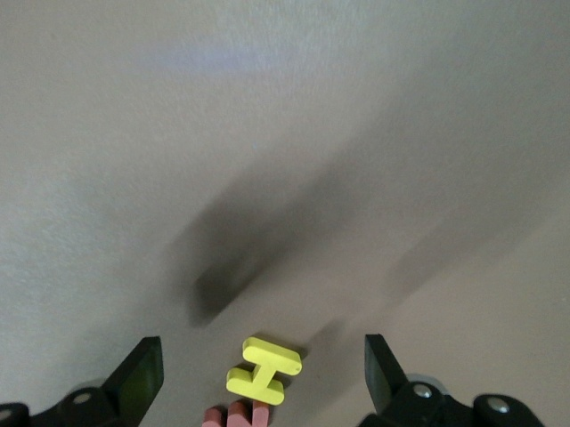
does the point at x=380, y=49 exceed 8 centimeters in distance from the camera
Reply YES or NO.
YES

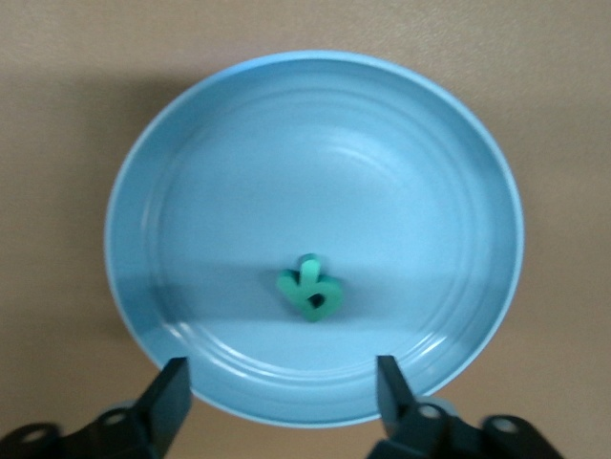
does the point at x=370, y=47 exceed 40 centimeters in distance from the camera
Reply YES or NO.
NO

